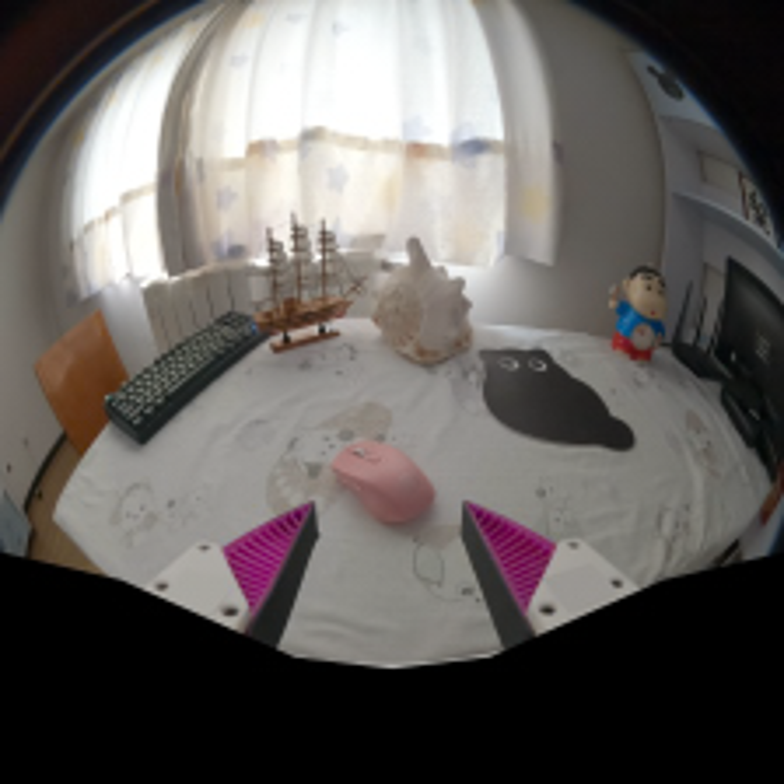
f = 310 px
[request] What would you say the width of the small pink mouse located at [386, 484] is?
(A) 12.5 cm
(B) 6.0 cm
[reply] (B) 6.0 cm
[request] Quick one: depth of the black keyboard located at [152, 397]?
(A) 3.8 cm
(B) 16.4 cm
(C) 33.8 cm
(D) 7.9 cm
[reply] (C) 33.8 cm
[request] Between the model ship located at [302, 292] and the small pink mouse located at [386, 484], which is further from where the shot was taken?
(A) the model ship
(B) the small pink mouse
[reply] (A) the model ship
